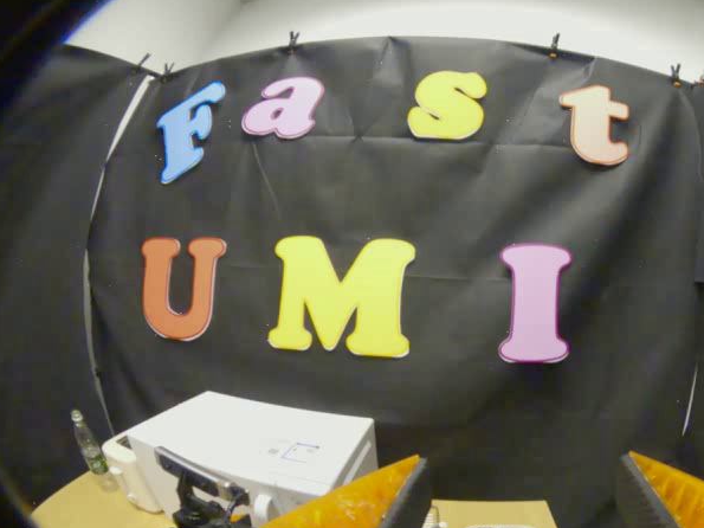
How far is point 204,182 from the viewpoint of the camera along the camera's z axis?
1.058 metres

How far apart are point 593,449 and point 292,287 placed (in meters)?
0.909

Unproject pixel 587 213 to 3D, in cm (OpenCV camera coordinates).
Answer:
(55.2, -15.6, 78.3)

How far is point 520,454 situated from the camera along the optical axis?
0.765 meters

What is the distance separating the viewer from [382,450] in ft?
2.835

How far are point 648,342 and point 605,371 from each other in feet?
0.470

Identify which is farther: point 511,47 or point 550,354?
point 511,47

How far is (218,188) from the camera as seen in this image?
1.043 meters

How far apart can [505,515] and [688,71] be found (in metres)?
1.638

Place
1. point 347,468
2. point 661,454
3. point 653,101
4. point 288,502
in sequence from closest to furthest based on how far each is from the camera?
point 288,502, point 347,468, point 661,454, point 653,101

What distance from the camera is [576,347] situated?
0.757 metres

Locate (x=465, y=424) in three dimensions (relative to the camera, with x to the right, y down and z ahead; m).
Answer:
(0.253, 0.440, 0.813)

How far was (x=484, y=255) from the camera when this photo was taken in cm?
86.0

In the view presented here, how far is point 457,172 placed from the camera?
91.0 cm

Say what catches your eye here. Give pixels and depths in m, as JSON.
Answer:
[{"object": "microwave oven", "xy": [257, 454], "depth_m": 0.553}]

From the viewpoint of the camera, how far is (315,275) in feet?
3.157

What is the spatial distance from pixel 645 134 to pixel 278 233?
1.035 metres

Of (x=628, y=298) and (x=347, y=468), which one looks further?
(x=628, y=298)
